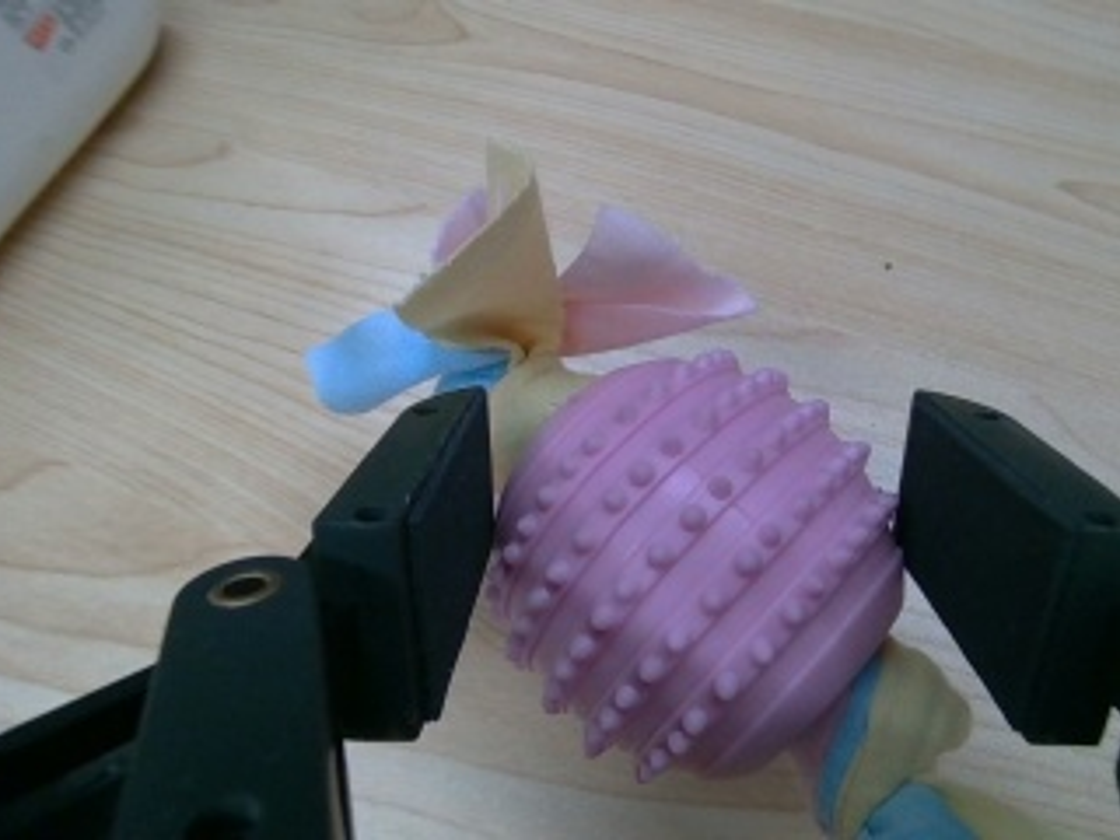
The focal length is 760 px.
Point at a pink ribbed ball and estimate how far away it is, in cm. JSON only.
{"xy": [694, 575], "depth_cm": 7.9}
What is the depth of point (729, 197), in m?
0.20
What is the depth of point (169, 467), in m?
0.18
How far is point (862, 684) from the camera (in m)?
0.09
